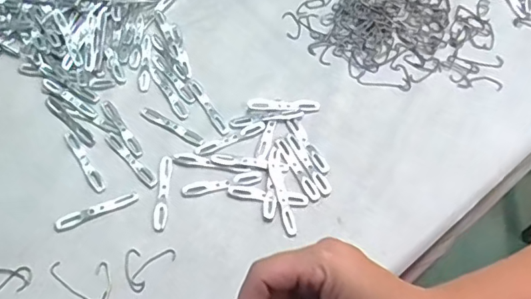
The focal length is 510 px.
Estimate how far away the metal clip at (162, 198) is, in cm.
43.2
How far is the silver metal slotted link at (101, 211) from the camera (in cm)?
42.4
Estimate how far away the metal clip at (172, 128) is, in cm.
46.9
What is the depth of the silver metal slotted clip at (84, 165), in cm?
44.7
